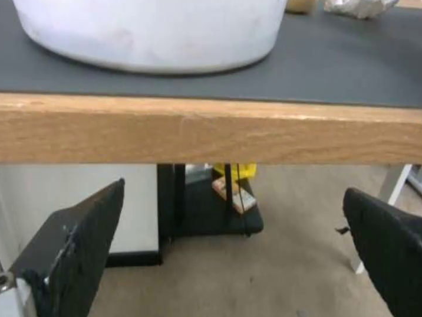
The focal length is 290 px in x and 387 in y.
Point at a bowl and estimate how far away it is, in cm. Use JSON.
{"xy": [152, 19], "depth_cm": 14.1}
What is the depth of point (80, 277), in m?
0.090
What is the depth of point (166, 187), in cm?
115.8
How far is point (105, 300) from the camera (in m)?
0.969
